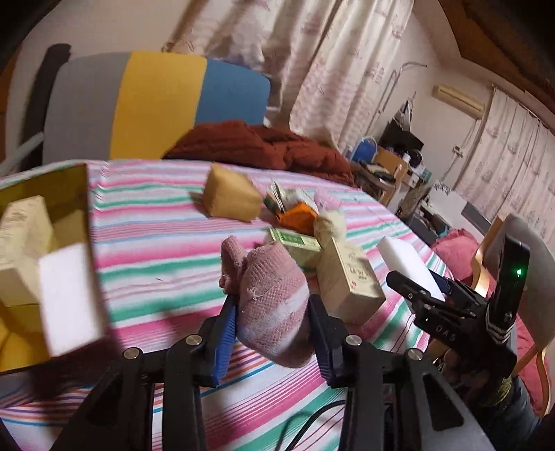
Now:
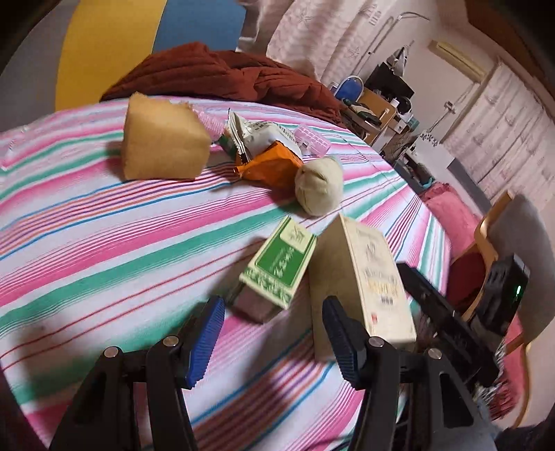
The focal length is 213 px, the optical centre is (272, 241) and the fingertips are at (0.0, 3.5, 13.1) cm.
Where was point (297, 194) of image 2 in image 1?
[315, 235]
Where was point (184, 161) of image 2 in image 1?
[246, 210]
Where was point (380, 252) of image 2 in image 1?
[358, 256]
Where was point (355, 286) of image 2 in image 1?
[342, 272]
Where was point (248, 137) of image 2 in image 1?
[284, 198]
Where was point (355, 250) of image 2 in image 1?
[341, 255]
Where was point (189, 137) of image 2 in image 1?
[250, 196]
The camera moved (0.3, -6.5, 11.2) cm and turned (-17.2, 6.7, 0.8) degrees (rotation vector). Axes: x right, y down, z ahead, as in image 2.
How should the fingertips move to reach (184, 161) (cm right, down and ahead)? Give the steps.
Match in image 1: (246, 210)
Lens distortion: too large to triangulate
Depth by eye ≈ 16.4 cm
Right of the camera ≈ -7.6 cm
Down from the camera ≈ -6.9 cm
Offset = (right, down, depth) - fingertips = (-7.6, -6.9, 16.4) - (0.0, 3.5, 13.1) = (-7.6, -10.4, 3.3) cm
Between the fingers? no
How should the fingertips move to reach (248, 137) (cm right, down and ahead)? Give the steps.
Match in image 1: (284, 198)
Lens distortion: too large to triangulate
Depth by eye ≈ 18.1 cm
Right of the camera ≈ -2.3 cm
Down from the camera ≈ -9.8 cm
Offset = (right, down, depth) - fingertips = (-2.3, -9.8, 18.1) - (0.0, 3.5, 13.1) = (-2.3, -13.3, 5.0) cm
Between the fingers? no
